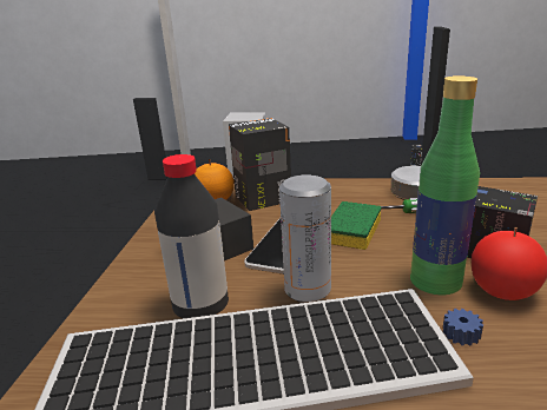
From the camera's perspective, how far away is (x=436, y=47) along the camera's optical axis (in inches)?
85.68

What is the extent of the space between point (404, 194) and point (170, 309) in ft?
1.355

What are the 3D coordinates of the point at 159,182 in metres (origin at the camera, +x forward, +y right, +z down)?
(2.841, -0.701, -0.142)

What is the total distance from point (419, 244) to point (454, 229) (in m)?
0.045

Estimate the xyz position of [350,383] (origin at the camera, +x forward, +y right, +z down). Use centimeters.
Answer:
(36.6, 6.5, 14.9)

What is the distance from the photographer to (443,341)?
402 millimetres

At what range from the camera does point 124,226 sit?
2.295 m

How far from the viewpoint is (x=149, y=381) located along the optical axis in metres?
0.383

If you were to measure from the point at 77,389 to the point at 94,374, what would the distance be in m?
0.020

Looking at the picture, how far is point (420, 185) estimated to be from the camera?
1.524ft

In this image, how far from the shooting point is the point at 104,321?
1.596ft

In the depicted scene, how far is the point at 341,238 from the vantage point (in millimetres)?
592

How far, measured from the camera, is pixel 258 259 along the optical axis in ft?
1.852

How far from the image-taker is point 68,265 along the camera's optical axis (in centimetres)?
198.1

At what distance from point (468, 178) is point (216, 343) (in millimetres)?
291

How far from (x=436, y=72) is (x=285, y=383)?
213.5cm

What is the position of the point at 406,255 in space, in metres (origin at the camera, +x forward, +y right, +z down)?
(0.568, 0.173, 0.065)

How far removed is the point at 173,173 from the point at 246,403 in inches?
8.37
